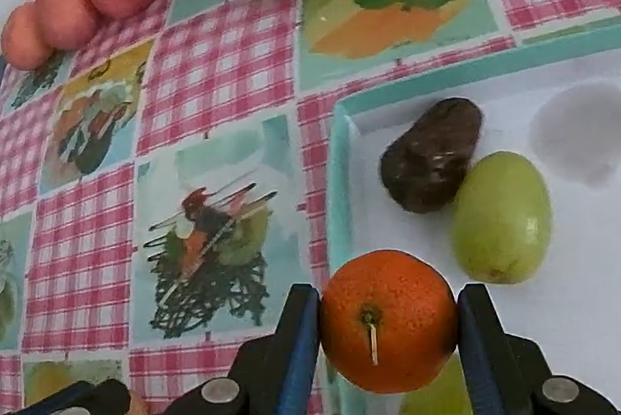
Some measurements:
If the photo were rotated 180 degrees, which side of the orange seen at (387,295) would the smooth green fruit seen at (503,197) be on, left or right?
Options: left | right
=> left
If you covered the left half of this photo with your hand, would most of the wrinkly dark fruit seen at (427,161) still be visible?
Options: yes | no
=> yes
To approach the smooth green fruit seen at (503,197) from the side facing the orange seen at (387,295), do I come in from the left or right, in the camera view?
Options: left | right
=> left
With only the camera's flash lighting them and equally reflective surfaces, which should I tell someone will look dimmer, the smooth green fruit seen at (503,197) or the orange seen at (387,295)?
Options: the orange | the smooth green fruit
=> the smooth green fruit
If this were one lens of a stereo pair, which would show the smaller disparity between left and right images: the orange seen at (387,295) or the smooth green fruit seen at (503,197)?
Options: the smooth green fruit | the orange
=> the smooth green fruit
